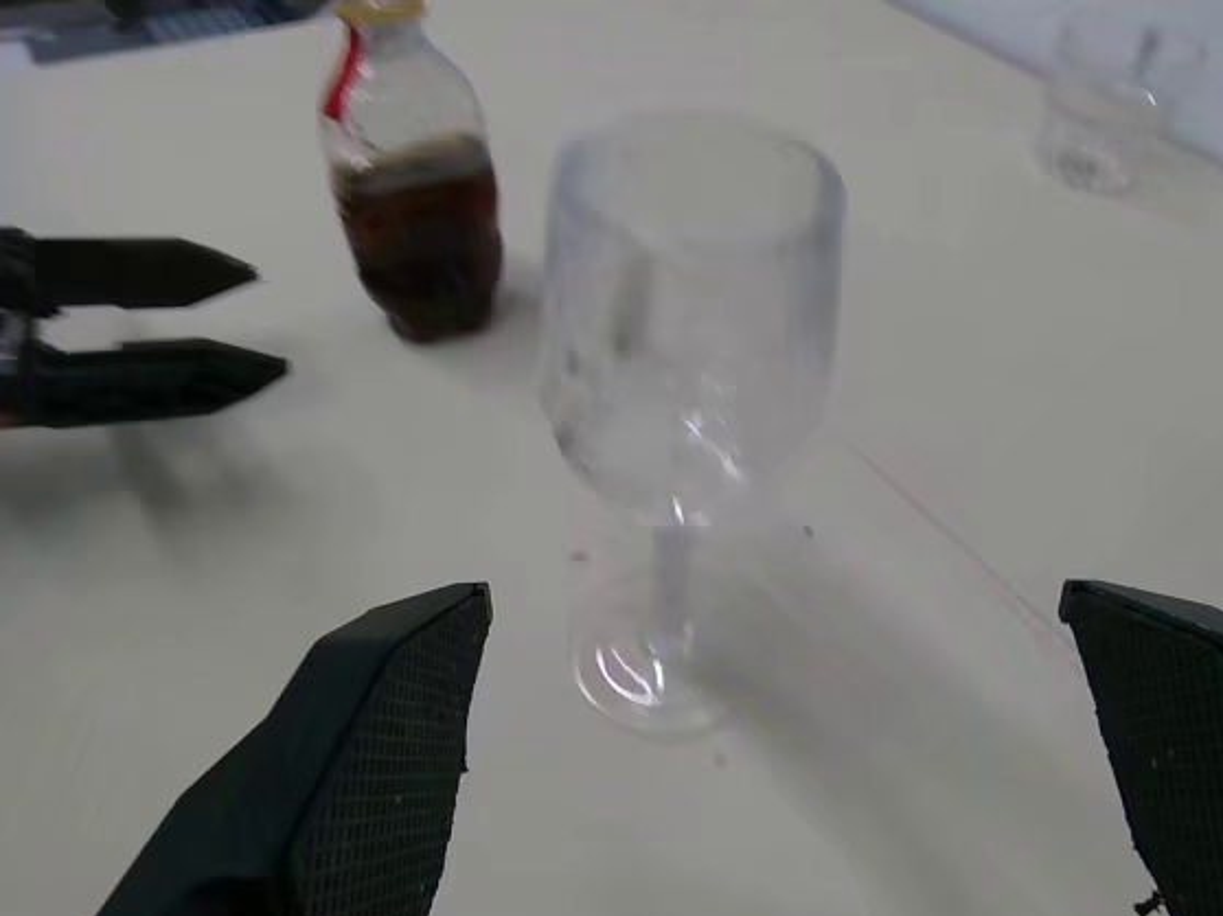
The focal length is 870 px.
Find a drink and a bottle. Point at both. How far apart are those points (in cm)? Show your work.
Drink: pixel (421, 207), depth ≈ 35.9 cm
Bottle: pixel (402, 115), depth ≈ 33.8 cm
Gap in the image plane ≈ 2.9 cm
Depth gap = 35.9 - 33.8 = 2.1 cm
Distance = √(gap in the image plane² + depth gap²) = √(2.9² + 2.1²) = 3.6 cm
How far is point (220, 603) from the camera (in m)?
0.308
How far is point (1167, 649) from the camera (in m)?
0.082
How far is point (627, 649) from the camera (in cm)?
30.4
